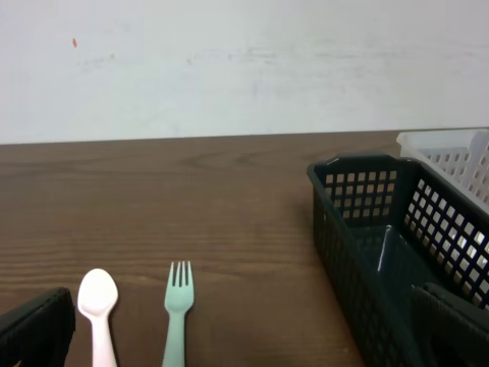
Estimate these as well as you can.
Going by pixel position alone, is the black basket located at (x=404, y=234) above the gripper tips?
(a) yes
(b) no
a
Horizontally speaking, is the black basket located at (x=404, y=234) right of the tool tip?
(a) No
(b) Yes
b
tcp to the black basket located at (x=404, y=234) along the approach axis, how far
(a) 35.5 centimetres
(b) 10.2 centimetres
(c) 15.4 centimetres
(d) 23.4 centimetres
d
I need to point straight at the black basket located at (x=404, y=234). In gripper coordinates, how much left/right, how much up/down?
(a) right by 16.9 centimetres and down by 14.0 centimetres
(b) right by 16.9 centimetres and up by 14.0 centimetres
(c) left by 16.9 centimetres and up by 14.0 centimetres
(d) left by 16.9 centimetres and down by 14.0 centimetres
a
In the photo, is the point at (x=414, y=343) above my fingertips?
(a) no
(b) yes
a
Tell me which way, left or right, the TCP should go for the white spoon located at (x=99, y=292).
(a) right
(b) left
b
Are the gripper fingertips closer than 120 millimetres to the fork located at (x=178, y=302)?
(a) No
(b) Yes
a
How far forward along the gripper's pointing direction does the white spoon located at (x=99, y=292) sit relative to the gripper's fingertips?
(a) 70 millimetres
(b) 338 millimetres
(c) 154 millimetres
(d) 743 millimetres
c
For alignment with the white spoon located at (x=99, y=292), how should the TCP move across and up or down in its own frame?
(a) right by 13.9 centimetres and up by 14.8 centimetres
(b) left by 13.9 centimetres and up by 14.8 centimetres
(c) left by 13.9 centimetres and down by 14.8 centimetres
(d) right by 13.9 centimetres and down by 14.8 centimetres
c
